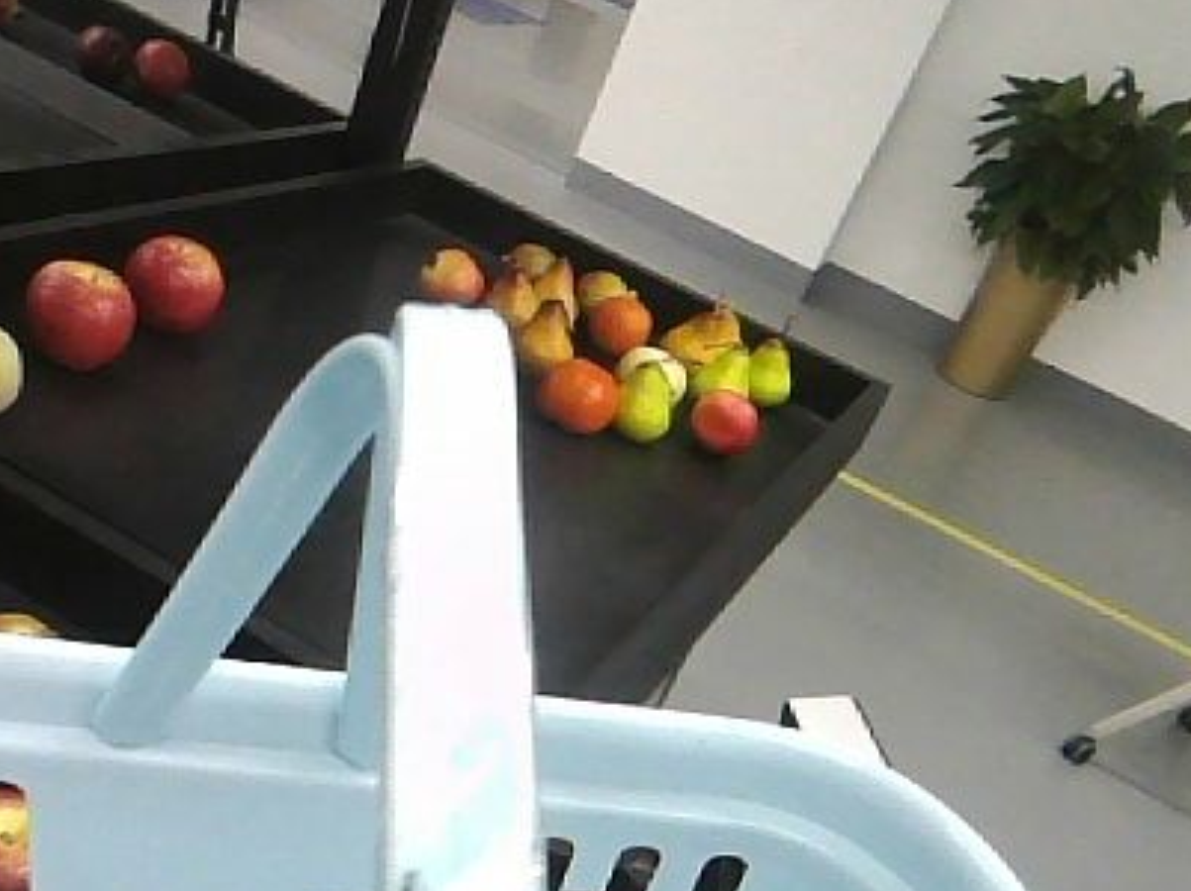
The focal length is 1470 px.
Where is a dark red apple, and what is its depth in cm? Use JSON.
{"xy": [173, 274], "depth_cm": 139.0}
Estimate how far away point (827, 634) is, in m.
3.320
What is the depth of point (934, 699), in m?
3.205
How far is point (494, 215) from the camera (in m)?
2.044
